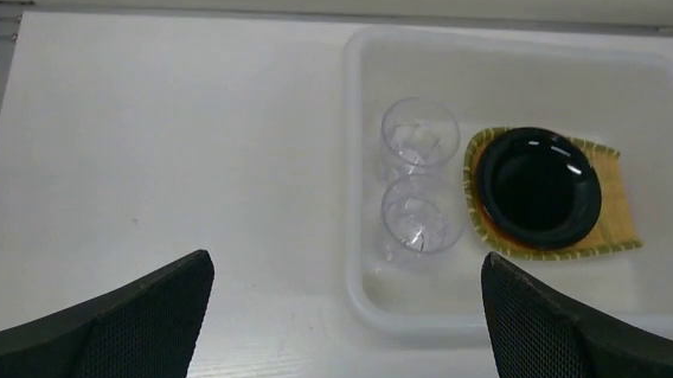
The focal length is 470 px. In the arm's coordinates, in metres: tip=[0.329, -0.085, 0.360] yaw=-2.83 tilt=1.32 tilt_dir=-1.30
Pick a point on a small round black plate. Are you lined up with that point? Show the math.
Small round black plate: pixel (540, 194)
Where the gripper would land if it went straight down: (299, 371)
Error right in the image ≈ 0.263 m
Error up in the image ≈ 0.197 m
Image right, in the arm's axes = (cos(yaw), sin(yaw)) = (cos(-2.83), sin(-2.83)) = (-0.952, -0.307)
Image up, in the arm's axes = (-sin(yaw), cos(yaw)) = (0.307, -0.952)
Move = error right × image right + error up × image up = 0.263 × (-0.952, -0.307) + 0.197 × (0.307, -0.952) = (-0.190, -0.268) m
Goal = tip + move = (0.329, -0.085) + (-0.190, -0.268) = (0.139, -0.353) m
Distance to move = √((-0.190)² + (-0.268)²) = 0.329 m
Lined up (within 0.02 m)? 0.329 ≥ 0.02, so no
